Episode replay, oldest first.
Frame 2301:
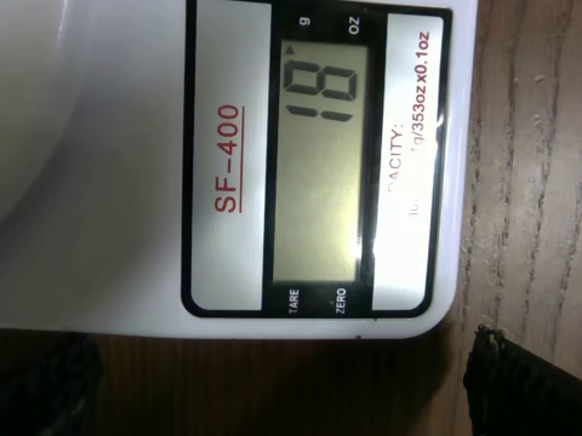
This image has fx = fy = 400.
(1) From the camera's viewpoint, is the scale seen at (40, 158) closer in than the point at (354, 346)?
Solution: yes
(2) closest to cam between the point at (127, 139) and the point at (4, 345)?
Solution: the point at (127, 139)
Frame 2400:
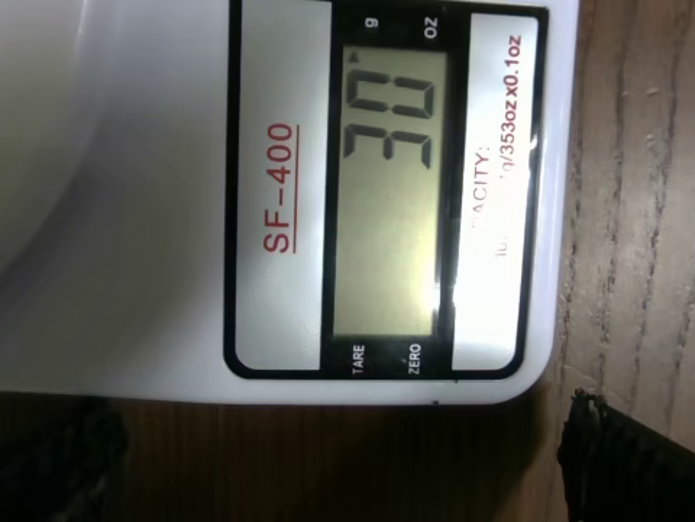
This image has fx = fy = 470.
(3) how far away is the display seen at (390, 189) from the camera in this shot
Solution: 3.4 inches
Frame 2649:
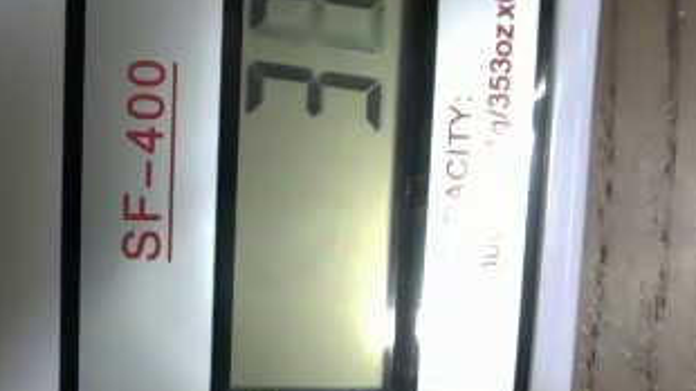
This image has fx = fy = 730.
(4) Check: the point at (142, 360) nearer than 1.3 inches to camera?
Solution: no
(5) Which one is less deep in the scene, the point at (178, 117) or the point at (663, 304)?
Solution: the point at (178, 117)
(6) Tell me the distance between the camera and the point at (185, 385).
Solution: 3.3 inches
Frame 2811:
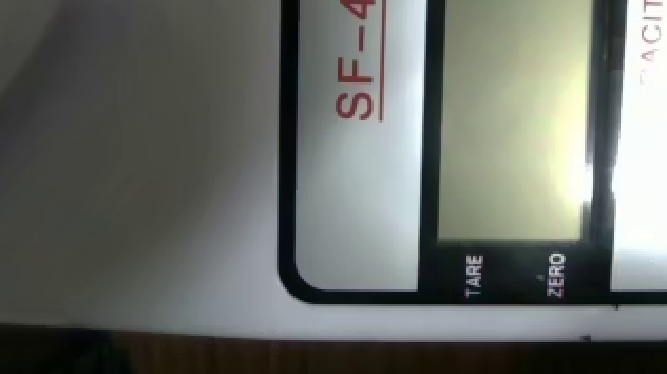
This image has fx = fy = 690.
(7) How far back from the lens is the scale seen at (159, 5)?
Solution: 3.5 inches
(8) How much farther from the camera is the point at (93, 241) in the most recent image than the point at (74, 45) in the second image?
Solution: 0.9 inches
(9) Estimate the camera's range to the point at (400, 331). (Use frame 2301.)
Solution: 3.6 inches
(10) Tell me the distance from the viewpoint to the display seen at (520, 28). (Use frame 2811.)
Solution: 3.3 inches
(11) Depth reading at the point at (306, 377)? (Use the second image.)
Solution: 3.5 inches
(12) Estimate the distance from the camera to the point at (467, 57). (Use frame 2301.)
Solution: 3.5 inches
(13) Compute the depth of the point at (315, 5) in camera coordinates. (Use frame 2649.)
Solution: 3.5 inches
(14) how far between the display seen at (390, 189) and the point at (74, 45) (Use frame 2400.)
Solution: 2.2 inches
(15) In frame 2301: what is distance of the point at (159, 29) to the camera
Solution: 3.2 inches
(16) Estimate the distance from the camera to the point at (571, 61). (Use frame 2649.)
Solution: 3.7 inches
